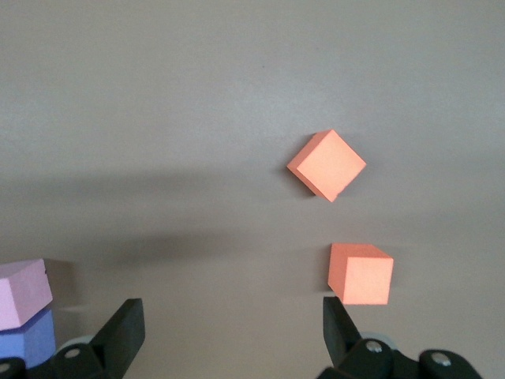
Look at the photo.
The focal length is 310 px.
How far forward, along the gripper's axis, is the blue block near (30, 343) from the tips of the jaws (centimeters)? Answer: About 18.8 centimeters.
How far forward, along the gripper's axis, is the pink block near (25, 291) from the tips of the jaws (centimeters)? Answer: About 18.9 centimeters.
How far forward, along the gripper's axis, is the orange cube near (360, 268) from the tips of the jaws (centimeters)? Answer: About 20.6 centimeters.
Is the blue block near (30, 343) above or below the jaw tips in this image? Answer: Below.
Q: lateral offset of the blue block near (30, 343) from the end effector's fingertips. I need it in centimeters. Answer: 25.7 centimeters left.
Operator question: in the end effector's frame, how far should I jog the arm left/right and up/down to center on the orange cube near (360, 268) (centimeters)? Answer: 14.4 centimeters right; 6.0 centimeters down.
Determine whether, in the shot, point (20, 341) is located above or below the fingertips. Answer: Below.
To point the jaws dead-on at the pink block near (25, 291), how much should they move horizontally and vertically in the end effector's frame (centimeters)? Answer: 25.8 centimeters left; 8.2 centimeters down.
